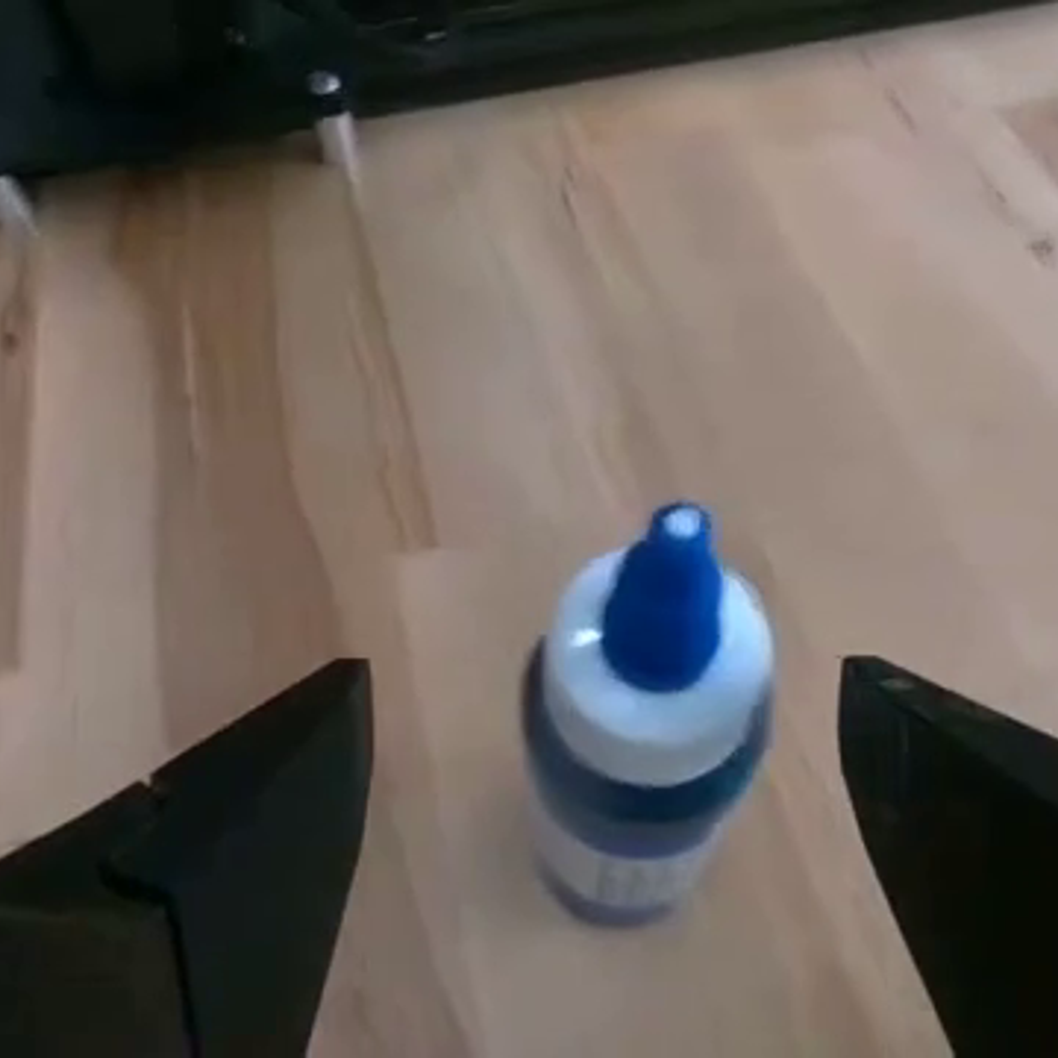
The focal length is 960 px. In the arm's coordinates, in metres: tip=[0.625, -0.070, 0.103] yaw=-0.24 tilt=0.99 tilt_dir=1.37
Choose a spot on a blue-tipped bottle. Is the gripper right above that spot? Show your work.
Blue-tipped bottle: at (645, 747)
Spot straight below the gripper: (624, 709)
Error right in the picture ≈ 0.003 m
Error up in the picture ≈ -0.002 m
Picture right, in the arm's axes = (cos(yaw), sin(yaw)) = (cos(-0.24), sin(-0.24)) = (0.971, -0.238)
Picture up, in the arm's axes = (-sin(yaw), cos(yaw)) = (0.238, 0.971)
Move = error right × picture right + error up × picture up = 0.003 × (0.971, -0.238) + (-0.002) × (0.238, 0.971) = (0.002, -0.003) m
New position = tip + move = (0.625, -0.070) + (0.002, -0.003) = (0.627, -0.073) m
Distance to move = √(0.002² + (-0.003)²) = 0.004 m
Lined up (within 0.02 m)? 0.004 < 0.02, so yes
